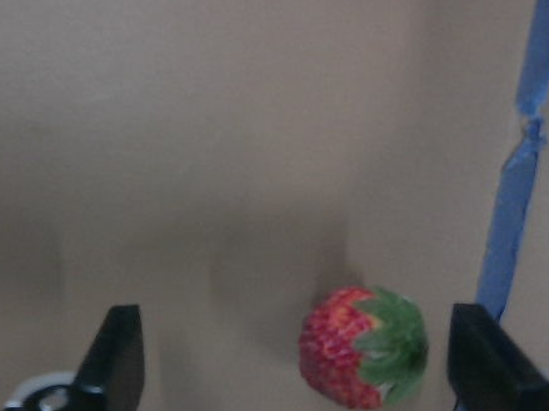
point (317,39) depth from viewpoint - 14.6 cm
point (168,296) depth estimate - 16.6 cm
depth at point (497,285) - 17.2 cm
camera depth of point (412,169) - 15.9 cm
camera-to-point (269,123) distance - 15.2 cm
